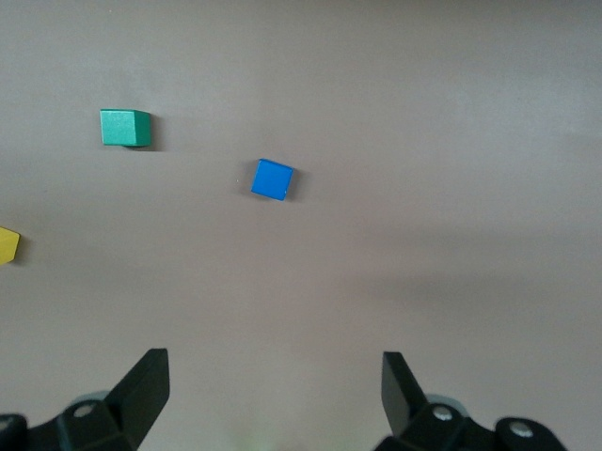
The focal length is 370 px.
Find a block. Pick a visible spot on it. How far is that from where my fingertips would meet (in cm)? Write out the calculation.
Where the fingertips would meet: pixel (279, 359), depth ≈ 16.4 cm
Block: pixel (124, 127), depth ≈ 50.5 cm
Forward = object depth − fingertip depth = 50.5 − 16.4 = 34.1 cm
Right of the fingertips ≈ -23.9 cm
Down from the fingertips ≈ -19.9 cm
Total distance = √(forward² + right² + down²) = √(34.1² + (-23.9)² + (-19.9)²) = 46.2 cm
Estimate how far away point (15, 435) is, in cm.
9.9
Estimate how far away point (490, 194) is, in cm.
57.8
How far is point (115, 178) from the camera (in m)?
0.570
